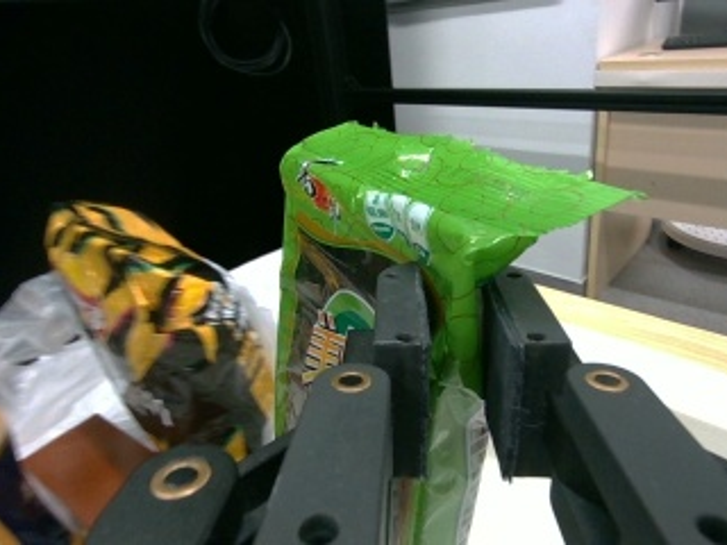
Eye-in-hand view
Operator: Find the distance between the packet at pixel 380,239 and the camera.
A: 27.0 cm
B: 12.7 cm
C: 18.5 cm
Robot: B
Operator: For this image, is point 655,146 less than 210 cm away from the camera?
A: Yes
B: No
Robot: A
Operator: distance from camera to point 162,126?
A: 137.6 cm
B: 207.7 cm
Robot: A
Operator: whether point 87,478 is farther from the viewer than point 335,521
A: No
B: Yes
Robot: B
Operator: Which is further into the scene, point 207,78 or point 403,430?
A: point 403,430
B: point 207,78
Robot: B
